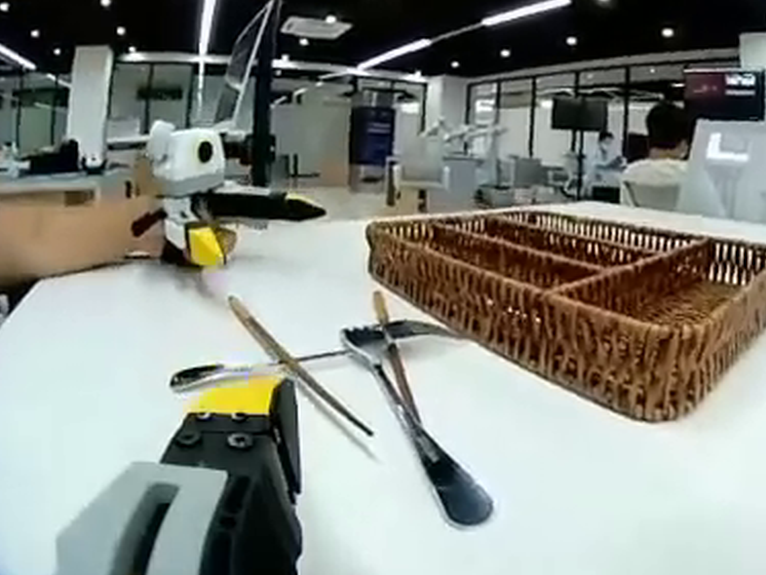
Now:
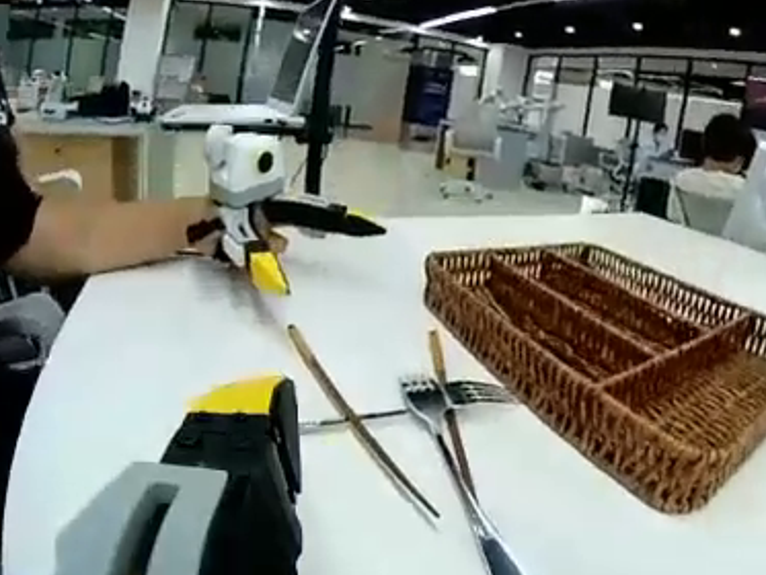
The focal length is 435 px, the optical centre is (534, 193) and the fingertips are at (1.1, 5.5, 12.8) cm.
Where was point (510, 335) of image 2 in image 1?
[451, 269]
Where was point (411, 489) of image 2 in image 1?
[346, 415]
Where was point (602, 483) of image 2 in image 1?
[567, 402]
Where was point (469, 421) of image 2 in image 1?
[413, 357]
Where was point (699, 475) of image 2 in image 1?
[676, 361]
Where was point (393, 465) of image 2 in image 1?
[328, 396]
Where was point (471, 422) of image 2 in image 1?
[415, 358]
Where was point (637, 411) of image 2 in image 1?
[592, 306]
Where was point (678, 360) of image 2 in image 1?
[635, 277]
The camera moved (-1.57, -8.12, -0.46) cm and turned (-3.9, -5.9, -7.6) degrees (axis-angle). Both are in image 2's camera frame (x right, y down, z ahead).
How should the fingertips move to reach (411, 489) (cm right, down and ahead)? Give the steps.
In image 1: (346, 415)
Lens distortion: too large to triangulate
Depth by eye: about 18.8 cm
Right of the camera: about -6.6 cm
Down from the camera: about 16.1 cm
Offset = (right, down, depth) - fingertips = (-6.6, 16.1, 18.8) - (1.1, 5.5, 12.8) = (-7.7, 10.6, 6.0) cm
If I closed now, would that point be between the fingertips? no
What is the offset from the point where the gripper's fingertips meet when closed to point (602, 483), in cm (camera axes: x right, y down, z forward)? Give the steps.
In image 1: (567, 402)
Lens distortion: too large to triangulate
Depth by eye: about 22.8 cm
Right of the camera: about 4.3 cm
Down from the camera: about 18.4 cm
Offset = (right, down, depth) - fingertips = (4.3, 18.4, 22.8) - (1.1, 5.5, 12.8) = (3.2, 12.9, 10.0) cm
If I closed now, would that point be between the fingertips? no
